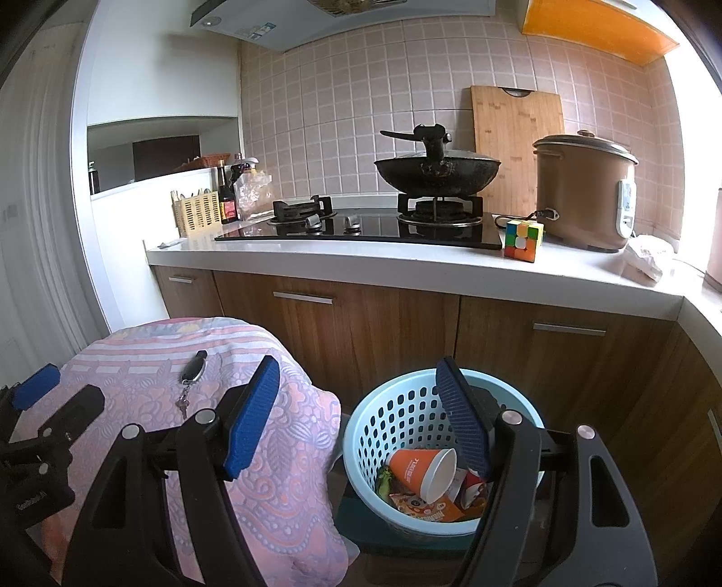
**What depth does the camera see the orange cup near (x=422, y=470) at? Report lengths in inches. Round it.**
14

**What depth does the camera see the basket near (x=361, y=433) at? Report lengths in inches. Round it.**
14

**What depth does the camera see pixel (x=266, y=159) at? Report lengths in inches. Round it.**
43

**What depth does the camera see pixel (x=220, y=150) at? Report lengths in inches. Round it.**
45

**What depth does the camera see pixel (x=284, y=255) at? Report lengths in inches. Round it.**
20

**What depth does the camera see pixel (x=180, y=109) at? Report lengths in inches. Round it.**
30

